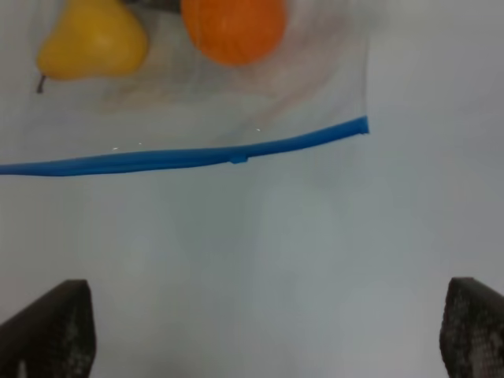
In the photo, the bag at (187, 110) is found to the left of the gripper.
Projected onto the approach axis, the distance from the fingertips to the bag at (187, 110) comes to 0.306 m.
